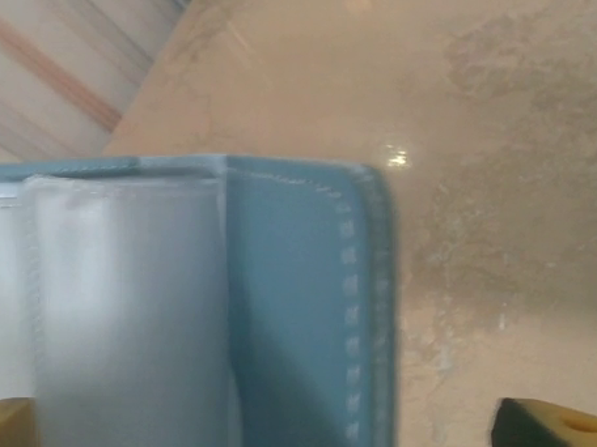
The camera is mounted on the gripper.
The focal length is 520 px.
In gripper coordinates, the offset from the fingertips to the frosted grey sleeves seen at [111, 319] is 3.1 cm to the left, 1.2 cm up and 1.5 cm forward.
